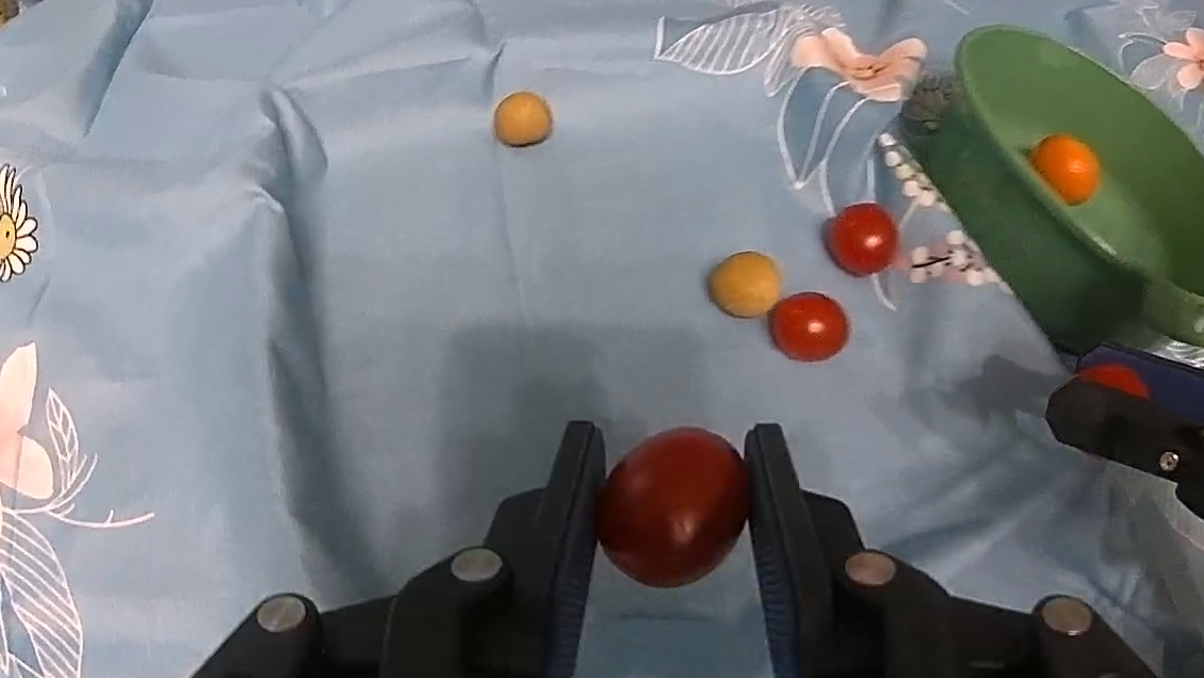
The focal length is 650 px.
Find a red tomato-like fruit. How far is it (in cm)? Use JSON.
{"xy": [807, 325], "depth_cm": 24.0}
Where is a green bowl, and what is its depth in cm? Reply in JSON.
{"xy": [1161, 214], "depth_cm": 33.2}
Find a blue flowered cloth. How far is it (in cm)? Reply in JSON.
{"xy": [214, 310], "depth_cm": 18.8}
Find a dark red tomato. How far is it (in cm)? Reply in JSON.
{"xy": [677, 503], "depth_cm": 10.0}
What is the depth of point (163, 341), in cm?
18.8
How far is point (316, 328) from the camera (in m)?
0.211
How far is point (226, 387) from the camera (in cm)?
17.8
